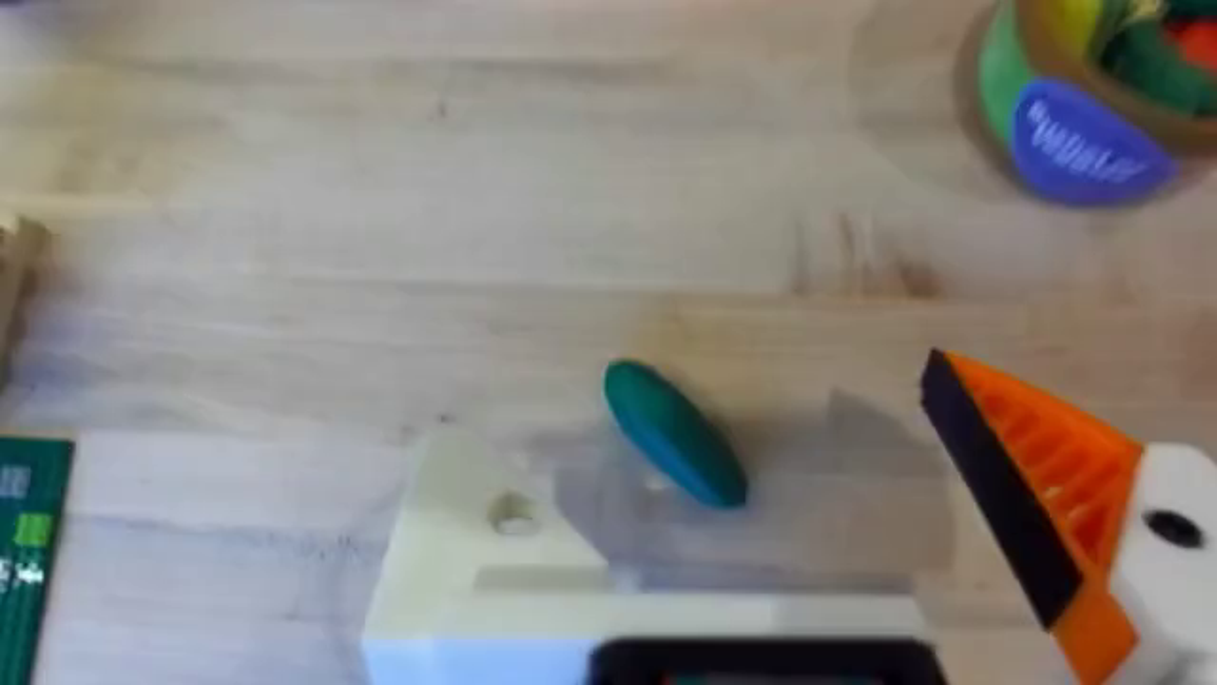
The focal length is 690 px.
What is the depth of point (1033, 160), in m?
0.326
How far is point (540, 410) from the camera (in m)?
0.358
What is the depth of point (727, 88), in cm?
38.4
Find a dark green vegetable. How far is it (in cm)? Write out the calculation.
Pixel: (676, 432)
Edge pixels: (606, 367), (743, 504)
Span in the image = √((743 − 606)² + (504 − 367)²) = 194 px
True span ≈ 9.2 cm
Distance = focal length × true span ÷ span in the image = 690 × 9.2 ÷ 194 = 32.7 cm
